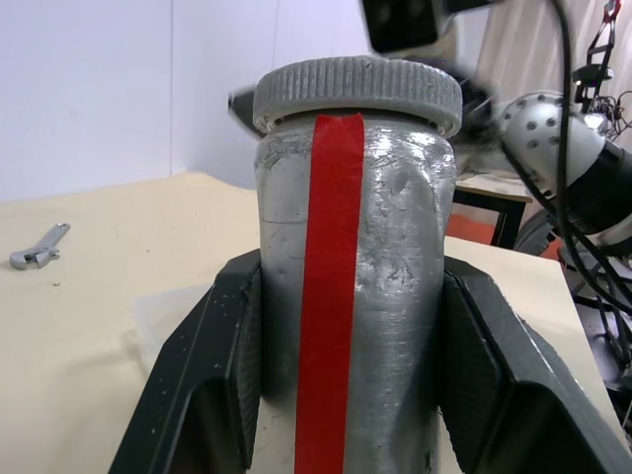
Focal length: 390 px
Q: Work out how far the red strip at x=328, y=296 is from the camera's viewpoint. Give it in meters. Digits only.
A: 0.069
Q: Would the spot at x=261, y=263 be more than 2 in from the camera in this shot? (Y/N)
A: Y
